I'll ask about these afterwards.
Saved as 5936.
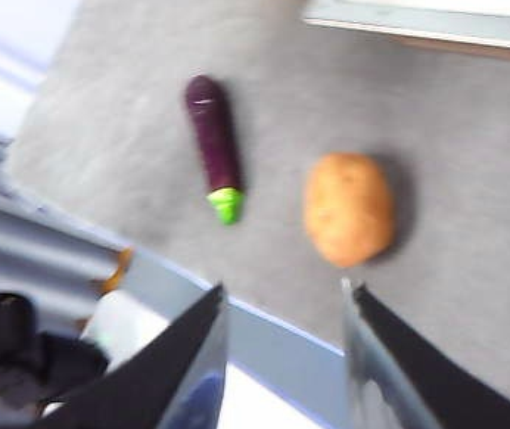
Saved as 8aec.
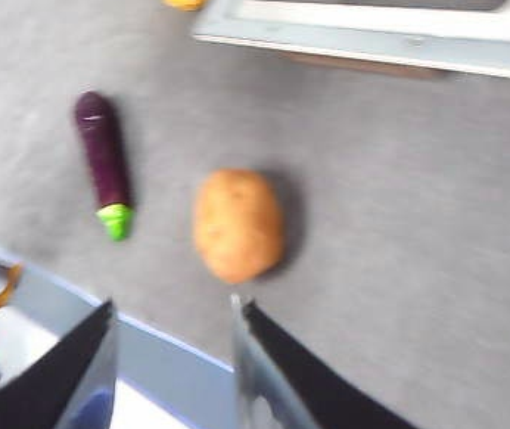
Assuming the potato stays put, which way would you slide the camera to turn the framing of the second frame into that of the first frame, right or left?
left

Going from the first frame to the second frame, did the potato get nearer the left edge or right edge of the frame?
left edge

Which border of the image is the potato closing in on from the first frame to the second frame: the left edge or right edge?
left edge

